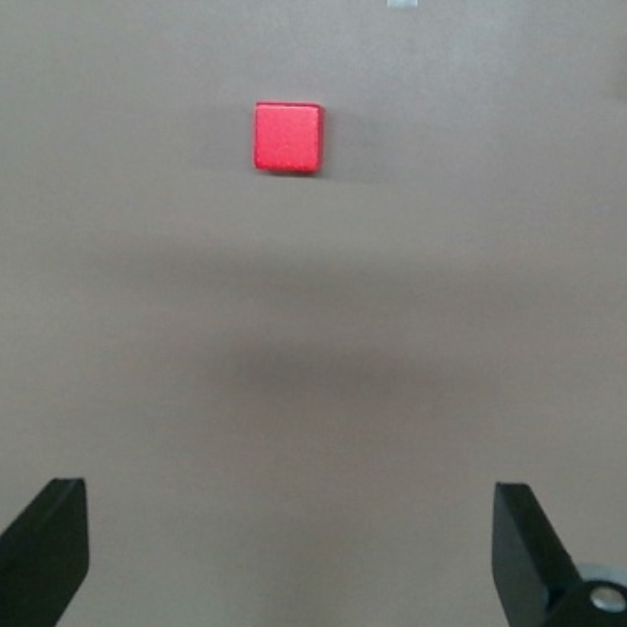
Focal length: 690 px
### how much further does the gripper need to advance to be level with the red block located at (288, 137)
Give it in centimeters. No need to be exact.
About 35 centimeters along the axis.

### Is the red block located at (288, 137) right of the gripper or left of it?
Left, no doubt.

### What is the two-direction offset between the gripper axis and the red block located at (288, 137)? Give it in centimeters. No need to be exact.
Move the gripper 3 centimeters to the left and 10 centimeters up.

